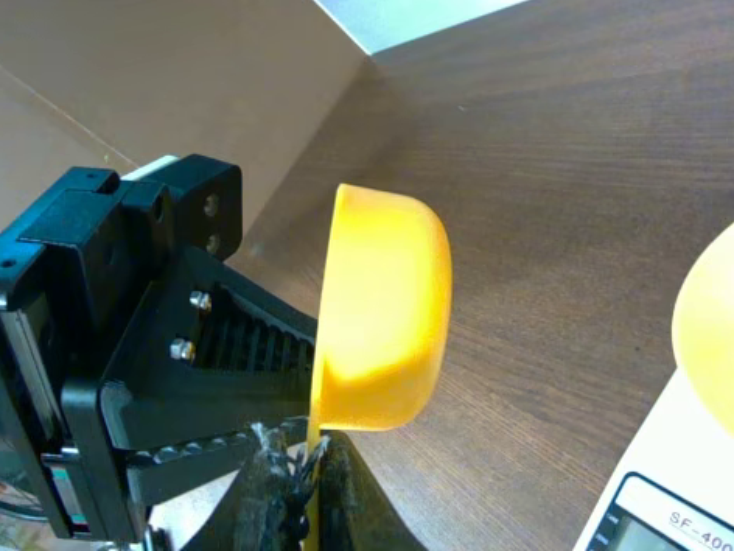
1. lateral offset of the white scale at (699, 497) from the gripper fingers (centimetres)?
16 centimetres right
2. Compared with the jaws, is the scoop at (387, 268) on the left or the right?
Right
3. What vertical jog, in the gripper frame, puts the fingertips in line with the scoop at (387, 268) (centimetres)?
3 centimetres up
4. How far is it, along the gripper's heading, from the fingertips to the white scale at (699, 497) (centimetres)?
Approximately 8 centimetres
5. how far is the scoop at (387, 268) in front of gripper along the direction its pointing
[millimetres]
Approximately 17 millimetres
